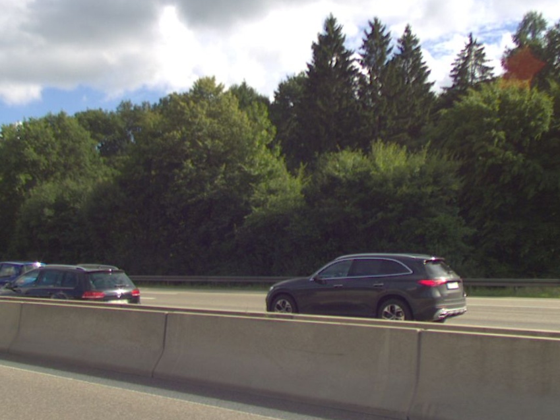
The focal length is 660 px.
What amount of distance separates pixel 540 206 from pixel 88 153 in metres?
40.4

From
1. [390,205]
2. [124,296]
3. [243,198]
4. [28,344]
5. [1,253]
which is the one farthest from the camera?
[1,253]

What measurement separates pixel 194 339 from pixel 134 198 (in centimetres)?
4415

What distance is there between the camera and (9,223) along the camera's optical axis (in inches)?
2547

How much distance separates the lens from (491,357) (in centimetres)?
577

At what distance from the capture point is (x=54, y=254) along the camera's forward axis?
193ft

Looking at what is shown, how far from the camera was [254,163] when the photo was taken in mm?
44470

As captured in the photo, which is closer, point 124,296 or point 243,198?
point 124,296

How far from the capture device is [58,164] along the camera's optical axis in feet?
201

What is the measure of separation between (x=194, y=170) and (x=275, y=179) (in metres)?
5.65

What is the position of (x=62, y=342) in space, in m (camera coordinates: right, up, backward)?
(-3.24, -1.91, -9.48)

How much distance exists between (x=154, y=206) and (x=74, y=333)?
43.0 m

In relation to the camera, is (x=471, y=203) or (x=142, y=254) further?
(x=142, y=254)

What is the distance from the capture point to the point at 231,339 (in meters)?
7.55

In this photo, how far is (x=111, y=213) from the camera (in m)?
51.4

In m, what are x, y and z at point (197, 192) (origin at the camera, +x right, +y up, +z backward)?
(-5.74, 1.19, -45.37)

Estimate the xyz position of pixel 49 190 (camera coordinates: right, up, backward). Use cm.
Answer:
(-2080, 168, -5810)

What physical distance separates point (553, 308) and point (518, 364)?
56.9 ft

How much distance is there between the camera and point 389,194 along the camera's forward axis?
1471 inches

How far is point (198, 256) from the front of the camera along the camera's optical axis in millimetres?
52616

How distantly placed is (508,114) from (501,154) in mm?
3568

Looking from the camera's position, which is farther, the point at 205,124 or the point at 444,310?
the point at 205,124

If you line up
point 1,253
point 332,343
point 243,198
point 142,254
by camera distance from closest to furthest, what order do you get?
1. point 332,343
2. point 243,198
3. point 142,254
4. point 1,253
